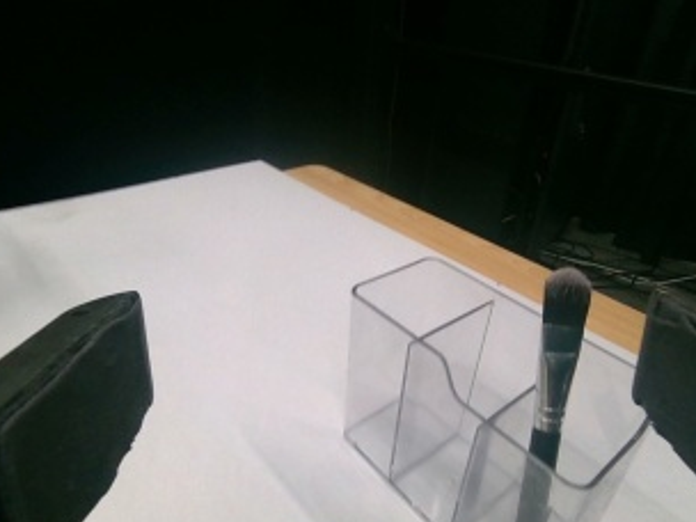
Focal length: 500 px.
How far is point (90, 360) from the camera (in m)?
0.07
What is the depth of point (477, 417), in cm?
19.5
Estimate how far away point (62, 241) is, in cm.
47.0
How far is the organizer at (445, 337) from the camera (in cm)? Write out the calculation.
True size ≈ 11.7 cm
Opposite edges: (416, 510), (531, 306)
Size in the image = √((531 - 416)² + (510 - 306)²) = 234 px
Depth = focal length × true size / size in the image = 500 × 11.7 / 234 = 25.0 cm
